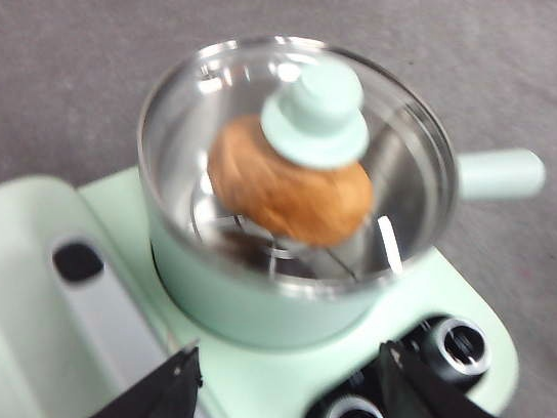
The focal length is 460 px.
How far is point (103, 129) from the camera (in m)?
0.392
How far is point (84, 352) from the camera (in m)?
0.220
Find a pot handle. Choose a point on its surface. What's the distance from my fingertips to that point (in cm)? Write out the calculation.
Where the fingertips would meet: at (294, 357), depth ≈ 12.3 cm
Pot handle: at (498, 174), depth ≈ 28.7 cm
Forward = object depth − fingertip depth = 28.7 − 12.3 = 16.4 cm
Right of the fingertips ≈ 12.7 cm
Down from the fingertips ≈ -7.4 cm
Distance = √(forward² + right² + down²) = √(16.4² + 12.7² + (-7.4)²) = 22.0 cm
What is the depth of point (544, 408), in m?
0.342
